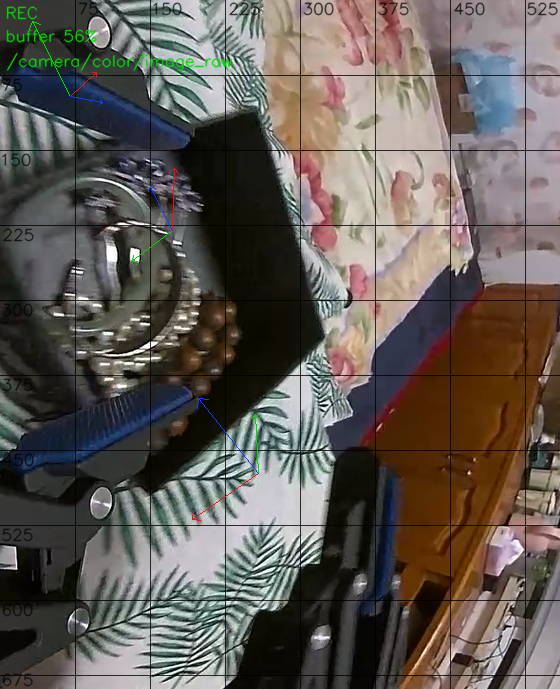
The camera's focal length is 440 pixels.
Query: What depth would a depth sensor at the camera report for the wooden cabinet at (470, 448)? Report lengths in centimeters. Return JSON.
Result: {"value_cm": 137.4}
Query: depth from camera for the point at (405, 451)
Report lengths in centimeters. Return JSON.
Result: {"value_cm": 146.4}
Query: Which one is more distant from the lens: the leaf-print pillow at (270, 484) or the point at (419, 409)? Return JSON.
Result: {"value": "point at (419, 409)"}
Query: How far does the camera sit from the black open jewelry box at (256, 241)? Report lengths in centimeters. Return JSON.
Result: {"value_cm": 21.9}
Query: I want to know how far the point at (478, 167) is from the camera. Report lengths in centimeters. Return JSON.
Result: {"value_cm": 173.1}
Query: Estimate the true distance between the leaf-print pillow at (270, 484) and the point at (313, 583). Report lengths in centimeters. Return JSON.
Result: {"value_cm": 19.4}
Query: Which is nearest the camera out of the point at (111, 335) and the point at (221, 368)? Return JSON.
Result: {"value": "point at (111, 335)"}
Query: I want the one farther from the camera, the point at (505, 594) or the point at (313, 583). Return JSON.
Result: {"value": "point at (505, 594)"}
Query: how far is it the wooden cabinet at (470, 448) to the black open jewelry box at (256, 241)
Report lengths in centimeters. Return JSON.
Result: {"value_cm": 139.2}
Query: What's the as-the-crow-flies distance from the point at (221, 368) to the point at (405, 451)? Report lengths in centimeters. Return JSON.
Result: {"value_cm": 136.7}
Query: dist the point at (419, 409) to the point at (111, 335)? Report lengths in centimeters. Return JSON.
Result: {"value_cm": 154.7}
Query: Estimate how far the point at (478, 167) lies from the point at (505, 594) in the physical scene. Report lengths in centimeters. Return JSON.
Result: {"value_cm": 179.0}
